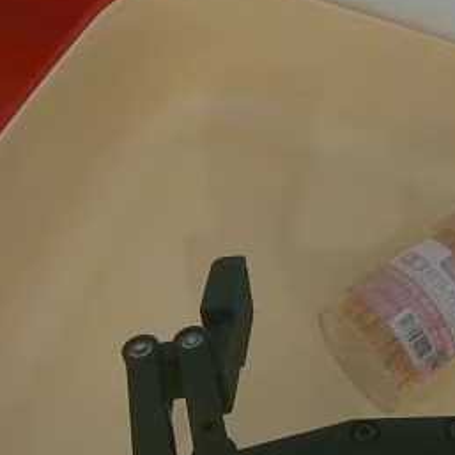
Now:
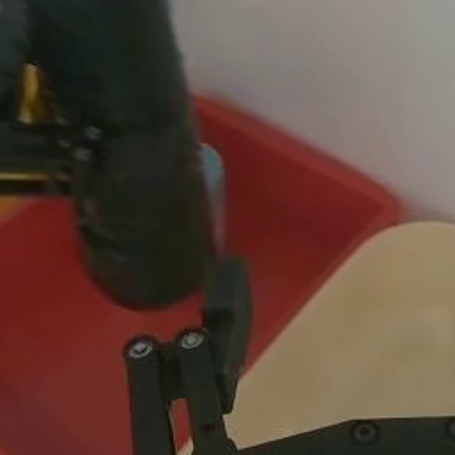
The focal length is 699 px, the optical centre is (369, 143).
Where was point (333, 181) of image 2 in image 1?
out of view
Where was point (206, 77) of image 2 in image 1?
out of view
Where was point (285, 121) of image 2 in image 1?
out of view
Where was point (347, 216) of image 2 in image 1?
out of view
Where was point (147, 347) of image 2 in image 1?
on the gripper
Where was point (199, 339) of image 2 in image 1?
on the gripper
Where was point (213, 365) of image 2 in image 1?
on the gripper
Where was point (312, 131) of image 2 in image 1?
out of view
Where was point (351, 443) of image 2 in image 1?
on the gripper
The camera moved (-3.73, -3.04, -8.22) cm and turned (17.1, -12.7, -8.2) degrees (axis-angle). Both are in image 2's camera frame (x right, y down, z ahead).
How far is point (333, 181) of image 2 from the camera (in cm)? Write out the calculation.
In image 1: out of view, so can't triangulate
Estimated depth: about 42.5 cm
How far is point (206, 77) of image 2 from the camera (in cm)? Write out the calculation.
In image 1: out of view, so can't triangulate
Estimated depth: about 48.1 cm
